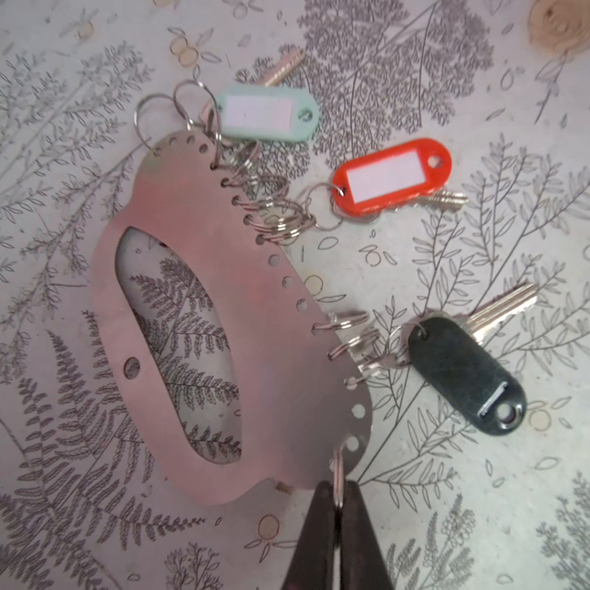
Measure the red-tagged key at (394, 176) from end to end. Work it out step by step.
Physical span ≈ 5.0 cm
Opposite edges: (334, 196), (451, 159)
Apparent span = √((451 - 334)² + (196 - 159)²) = 123 px
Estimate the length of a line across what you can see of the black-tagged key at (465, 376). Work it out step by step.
Physical span ≈ 2.1 cm
Opposite edges: (445, 397), (488, 354)
Apparent span = √((488 - 445)² + (397 - 354)²) = 61 px
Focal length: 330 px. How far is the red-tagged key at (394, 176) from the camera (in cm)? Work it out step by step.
Depth = focal length · physical span / apparent span = 330 · 5.0 / 123 = 13.4 cm
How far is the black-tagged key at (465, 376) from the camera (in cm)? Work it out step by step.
Depth = focal length · physical span / apparent span = 330 · 2.1 / 61 = 11.4 cm
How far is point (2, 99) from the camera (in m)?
0.17
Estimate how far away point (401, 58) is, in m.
0.14
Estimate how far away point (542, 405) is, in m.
0.12
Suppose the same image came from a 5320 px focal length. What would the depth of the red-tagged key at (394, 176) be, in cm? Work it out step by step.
Depth = focal length · physical span / apparent span = 5320 · 5.0 / 123 = 216.3 cm
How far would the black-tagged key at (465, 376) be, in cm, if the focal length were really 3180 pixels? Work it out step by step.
Depth = focal length · physical span / apparent span = 3180 · 2.1 / 61 = 109.5 cm
